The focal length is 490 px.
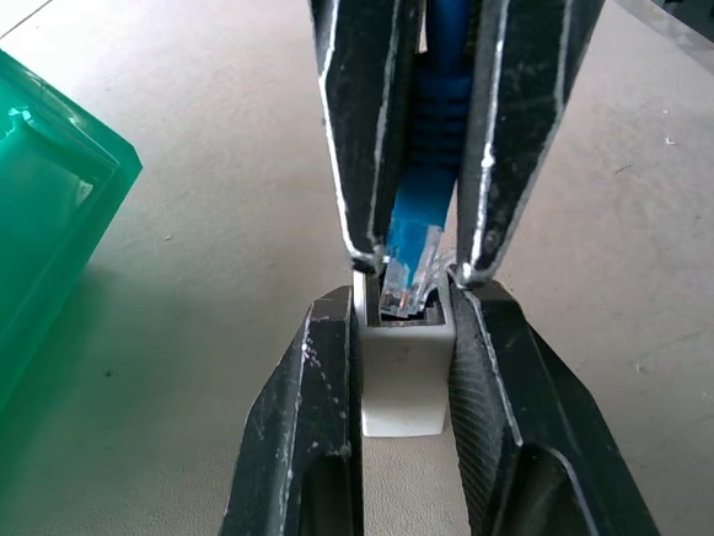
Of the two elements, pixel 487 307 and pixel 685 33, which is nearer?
pixel 487 307

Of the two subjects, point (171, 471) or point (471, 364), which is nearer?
point (471, 364)

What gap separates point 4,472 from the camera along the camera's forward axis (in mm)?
105

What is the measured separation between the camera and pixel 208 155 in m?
0.192

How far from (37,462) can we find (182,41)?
252 millimetres

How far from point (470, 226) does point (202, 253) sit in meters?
0.111

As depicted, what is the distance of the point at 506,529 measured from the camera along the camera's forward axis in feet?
0.209

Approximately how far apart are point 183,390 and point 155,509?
0.027 m

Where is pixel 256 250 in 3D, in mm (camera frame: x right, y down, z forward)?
(-31, -6, 152)

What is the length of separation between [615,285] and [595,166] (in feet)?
0.201

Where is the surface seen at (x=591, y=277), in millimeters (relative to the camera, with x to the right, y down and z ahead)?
(67, 3, 137)

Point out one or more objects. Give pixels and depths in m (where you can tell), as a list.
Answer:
- white coupler [402,391]: 0.094 m
- blue cable [409,255]

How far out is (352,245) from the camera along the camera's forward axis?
2.42 inches

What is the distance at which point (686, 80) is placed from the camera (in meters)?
0.221

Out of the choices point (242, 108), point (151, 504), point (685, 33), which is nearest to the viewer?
point (151, 504)

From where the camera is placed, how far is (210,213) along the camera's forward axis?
16.6 cm

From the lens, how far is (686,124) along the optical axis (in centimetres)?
19.4

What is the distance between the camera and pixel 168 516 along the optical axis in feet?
0.317
